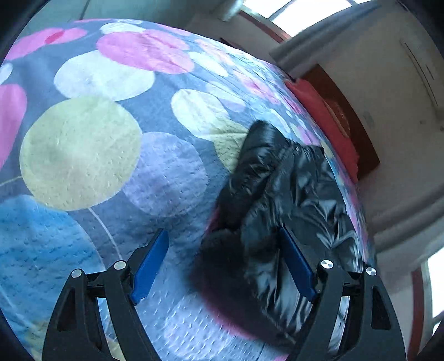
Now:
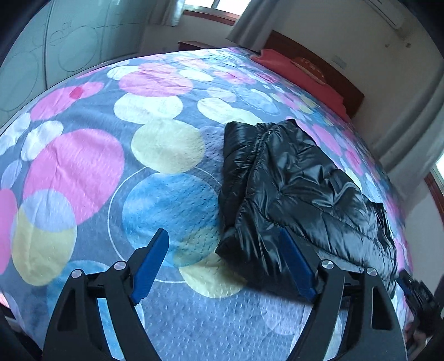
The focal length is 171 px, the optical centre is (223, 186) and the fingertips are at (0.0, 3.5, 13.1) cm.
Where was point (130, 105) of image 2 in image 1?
[82, 65]
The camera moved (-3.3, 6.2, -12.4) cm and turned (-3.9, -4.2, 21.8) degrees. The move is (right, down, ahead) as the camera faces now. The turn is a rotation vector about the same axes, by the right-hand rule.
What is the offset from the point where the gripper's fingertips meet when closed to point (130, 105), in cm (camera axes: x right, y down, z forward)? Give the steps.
Same point in image 1: (82, 65)
Lens distortion: too large to triangulate
Estimated depth ≈ 23.0 cm
Right of the camera ≈ -15.6 cm
Down from the camera ≈ -13.6 cm
Offset = (right, down, depth) - fingertips = (-15.6, -13.6, 23.0) - (0.0, 3.5, 13.1) = (-15.6, -17.1, 9.9) cm
Is that point where the fingertips would close? no
